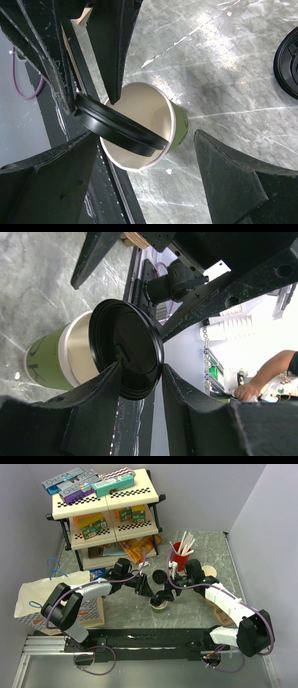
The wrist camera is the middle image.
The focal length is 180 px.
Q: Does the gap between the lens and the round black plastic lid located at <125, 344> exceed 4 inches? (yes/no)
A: yes
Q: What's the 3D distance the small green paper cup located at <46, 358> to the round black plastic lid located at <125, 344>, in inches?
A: 2.9 inches
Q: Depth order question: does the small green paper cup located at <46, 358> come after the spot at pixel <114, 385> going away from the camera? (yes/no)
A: yes
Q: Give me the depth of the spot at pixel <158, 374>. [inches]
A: 5.5 inches
